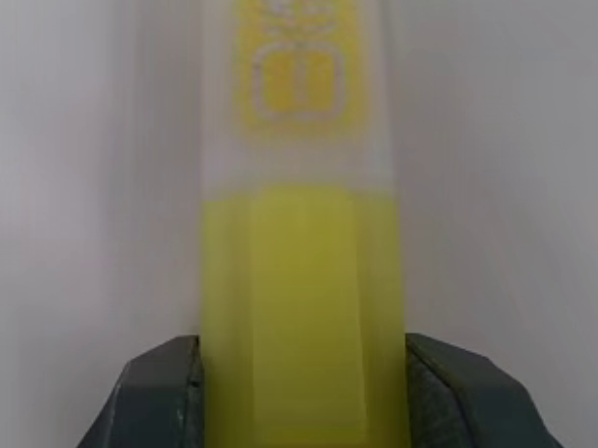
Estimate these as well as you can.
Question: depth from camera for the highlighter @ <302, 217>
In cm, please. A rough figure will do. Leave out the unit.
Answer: 9

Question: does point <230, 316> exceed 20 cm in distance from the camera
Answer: nope

